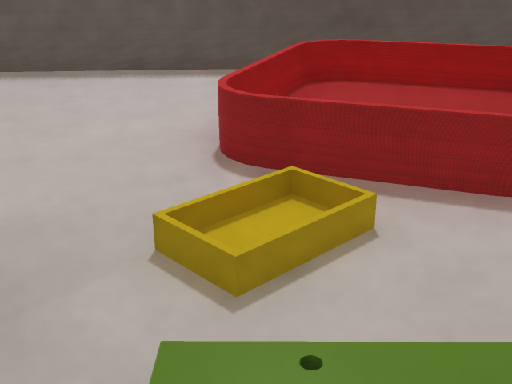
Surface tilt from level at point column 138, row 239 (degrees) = 0
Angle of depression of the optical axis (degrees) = 22
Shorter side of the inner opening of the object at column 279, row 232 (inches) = 2.9
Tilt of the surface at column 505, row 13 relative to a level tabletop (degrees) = 90
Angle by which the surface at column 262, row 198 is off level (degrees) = 90
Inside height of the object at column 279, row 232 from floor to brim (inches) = 0.8
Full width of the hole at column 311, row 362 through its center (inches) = 0.4
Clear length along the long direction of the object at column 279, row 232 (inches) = 4.9
